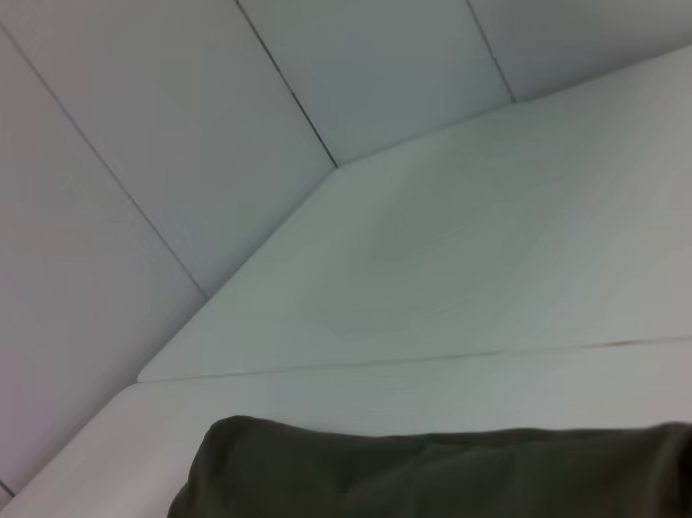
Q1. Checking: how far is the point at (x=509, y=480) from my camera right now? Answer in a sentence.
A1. The point at (x=509, y=480) lies at roughly 39.8 centimetres from the camera.

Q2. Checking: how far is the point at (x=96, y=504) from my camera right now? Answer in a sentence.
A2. The point at (x=96, y=504) lies at roughly 72.6 centimetres from the camera.

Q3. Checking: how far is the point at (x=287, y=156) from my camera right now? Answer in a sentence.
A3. The point at (x=287, y=156) lies at roughly 128.9 centimetres from the camera.

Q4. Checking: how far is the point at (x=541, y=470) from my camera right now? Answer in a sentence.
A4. The point at (x=541, y=470) lies at roughly 38.8 centimetres from the camera.

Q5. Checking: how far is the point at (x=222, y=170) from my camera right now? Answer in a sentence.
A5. The point at (x=222, y=170) lies at roughly 118.1 centimetres from the camera.

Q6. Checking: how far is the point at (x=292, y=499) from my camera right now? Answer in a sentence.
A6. The point at (x=292, y=499) lies at roughly 53.6 centimetres from the camera.

